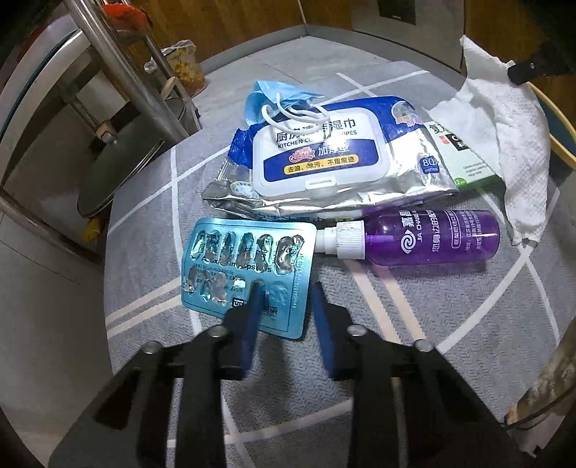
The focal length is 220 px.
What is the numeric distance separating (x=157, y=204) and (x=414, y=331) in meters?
0.258

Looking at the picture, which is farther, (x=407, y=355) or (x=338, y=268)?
(x=338, y=268)

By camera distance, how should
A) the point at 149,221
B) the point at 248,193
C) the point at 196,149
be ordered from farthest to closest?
1. the point at 196,149
2. the point at 149,221
3. the point at 248,193

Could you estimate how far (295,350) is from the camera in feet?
0.395

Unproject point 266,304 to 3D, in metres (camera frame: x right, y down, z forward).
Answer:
(-0.011, 0.041, 0.127)

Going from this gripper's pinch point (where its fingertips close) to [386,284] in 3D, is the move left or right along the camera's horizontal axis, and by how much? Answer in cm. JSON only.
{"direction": "right", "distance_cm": 6.3}

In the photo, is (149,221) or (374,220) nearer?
(374,220)

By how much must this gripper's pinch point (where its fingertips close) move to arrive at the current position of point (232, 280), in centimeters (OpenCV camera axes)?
(-3.4, -0.5, 0.7)

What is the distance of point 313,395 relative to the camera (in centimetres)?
10.5

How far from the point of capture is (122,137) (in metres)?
0.372

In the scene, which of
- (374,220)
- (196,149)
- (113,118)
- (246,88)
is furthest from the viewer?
(246,88)

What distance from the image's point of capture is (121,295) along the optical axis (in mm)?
172

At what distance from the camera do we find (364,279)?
13.0 centimetres

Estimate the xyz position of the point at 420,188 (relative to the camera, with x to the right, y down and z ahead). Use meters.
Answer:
(0.081, -0.028, 0.112)

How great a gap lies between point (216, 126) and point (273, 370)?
268 millimetres

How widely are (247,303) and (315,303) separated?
34mm

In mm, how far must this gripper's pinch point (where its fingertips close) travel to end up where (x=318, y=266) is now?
29

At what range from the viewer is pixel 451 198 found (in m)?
0.134

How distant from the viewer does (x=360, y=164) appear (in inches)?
5.25

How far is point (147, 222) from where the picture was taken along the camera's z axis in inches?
8.05

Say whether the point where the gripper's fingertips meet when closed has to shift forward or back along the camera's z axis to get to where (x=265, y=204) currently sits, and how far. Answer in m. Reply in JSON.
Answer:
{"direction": "forward", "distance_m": 0.019}

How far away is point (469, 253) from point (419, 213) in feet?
0.133

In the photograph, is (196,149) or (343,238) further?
(196,149)

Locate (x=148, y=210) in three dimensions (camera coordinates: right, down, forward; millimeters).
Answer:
(-153, -27, 213)

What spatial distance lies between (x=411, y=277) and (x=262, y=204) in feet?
0.364

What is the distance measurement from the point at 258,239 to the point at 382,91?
23.4 cm

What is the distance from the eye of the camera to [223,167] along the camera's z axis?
0.174 meters
